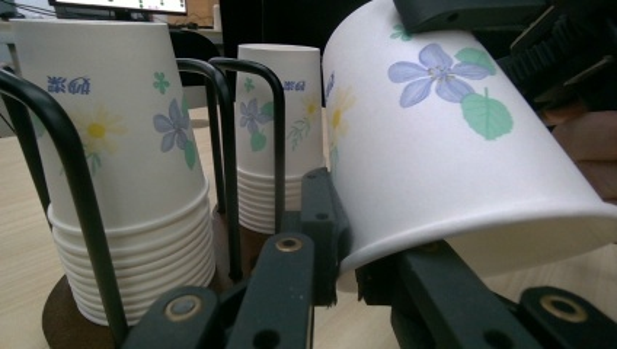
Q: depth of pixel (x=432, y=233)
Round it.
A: 0.06 m.
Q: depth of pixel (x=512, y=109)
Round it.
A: 0.07 m.
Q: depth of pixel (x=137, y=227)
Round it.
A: 0.13 m.
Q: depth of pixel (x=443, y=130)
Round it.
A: 0.07 m.
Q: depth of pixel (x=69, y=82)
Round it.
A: 0.11 m.
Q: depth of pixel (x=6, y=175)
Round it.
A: 0.31 m.
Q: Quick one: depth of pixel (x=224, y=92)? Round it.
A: 0.14 m.
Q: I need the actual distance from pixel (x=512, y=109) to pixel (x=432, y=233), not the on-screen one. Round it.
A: 0.04 m.
